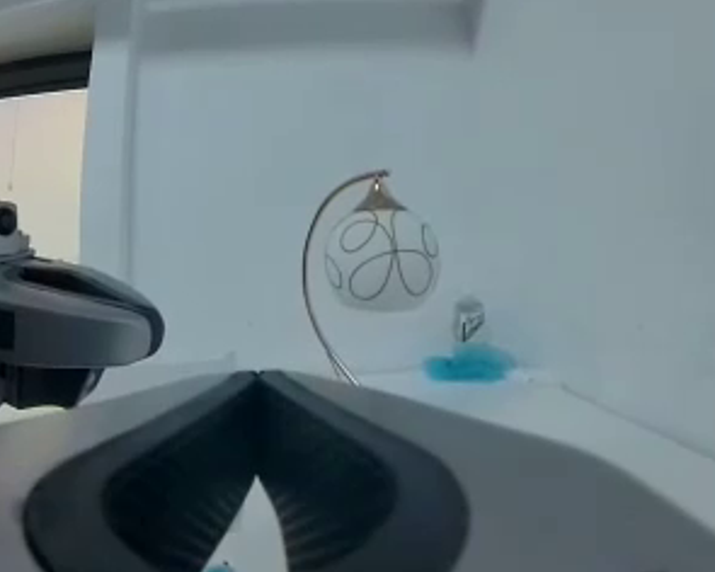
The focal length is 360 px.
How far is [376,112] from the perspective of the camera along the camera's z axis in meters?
0.836

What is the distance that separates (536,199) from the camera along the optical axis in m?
0.776

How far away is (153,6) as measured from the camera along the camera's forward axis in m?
0.672

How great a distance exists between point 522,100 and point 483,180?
0.221 metres

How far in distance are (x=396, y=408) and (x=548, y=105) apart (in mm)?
785

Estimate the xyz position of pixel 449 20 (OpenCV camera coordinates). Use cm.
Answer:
(29.4, -70.1, 85.6)

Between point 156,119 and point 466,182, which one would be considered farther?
point 466,182

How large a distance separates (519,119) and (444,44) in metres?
0.306

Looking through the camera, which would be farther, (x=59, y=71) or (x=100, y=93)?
(x=59, y=71)

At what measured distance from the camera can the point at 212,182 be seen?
2.517 ft

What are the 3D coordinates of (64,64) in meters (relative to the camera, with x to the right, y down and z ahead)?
(-0.977, -0.734, 0.818)

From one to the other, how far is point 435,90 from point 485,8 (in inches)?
10.07

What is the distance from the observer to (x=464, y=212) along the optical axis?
0.908 metres

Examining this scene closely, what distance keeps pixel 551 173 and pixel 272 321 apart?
67.2cm

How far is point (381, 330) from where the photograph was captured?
0.892 meters

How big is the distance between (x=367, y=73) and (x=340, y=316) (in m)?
0.597

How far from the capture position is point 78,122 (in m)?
0.935

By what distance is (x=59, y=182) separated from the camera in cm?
96.5

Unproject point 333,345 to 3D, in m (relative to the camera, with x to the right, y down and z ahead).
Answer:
(-0.054, 0.140, 0.877)

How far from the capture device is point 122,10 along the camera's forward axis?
2.054ft
